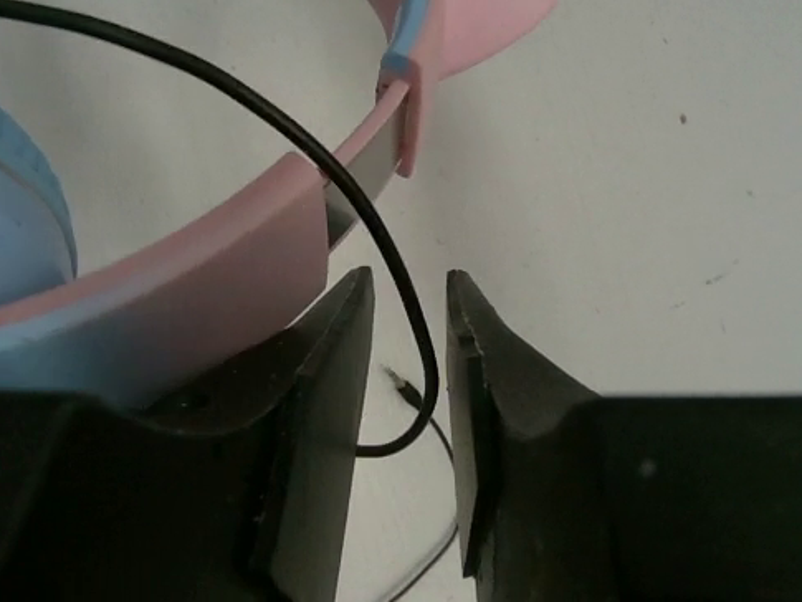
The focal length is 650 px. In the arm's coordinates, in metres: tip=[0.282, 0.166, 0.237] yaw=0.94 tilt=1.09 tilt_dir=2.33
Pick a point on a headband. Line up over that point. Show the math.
Headband: at (238, 238)
Going straight down, the gripper lands at: (295, 308)
Error right in the picture ~ -0.040 m
Error up in the picture ~ 0.002 m
Picture right, in the arm's axes = (cos(yaw), sin(yaw)) = (cos(0.94), sin(0.94)) = (0.590, 0.808)
Picture up, in the arm's axes = (-sin(yaw), cos(yaw)) = (-0.808, 0.590)
Move = error right * picture right + error up * picture up = -0.040 * (0.590, 0.808) + 0.002 * (-0.808, 0.590) = (-0.025, -0.031) m
New position = tip + move = (0.282, 0.166) + (-0.025, -0.031) = (0.257, 0.135) m
Length of the move = sqrt((-0.025)**2 + (-0.031)**2) = 0.040 m
Lined up before the move (within 0.02 m)? 0.040 >= 0.02, so no
